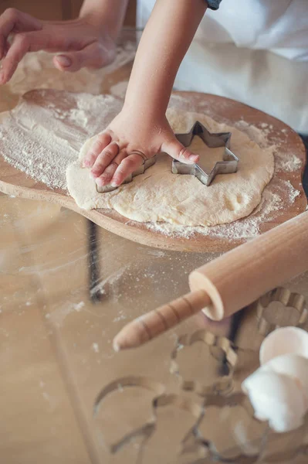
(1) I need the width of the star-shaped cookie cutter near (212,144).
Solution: 8.0 centimetres.
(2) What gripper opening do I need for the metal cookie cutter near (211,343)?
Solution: 6.6 centimetres.
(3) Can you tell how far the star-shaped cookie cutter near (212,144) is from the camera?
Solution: 90.7 centimetres.
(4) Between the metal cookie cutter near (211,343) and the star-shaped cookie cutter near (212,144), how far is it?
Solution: 29.8 centimetres.
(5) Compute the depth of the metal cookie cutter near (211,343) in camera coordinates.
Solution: 70.1 centimetres.
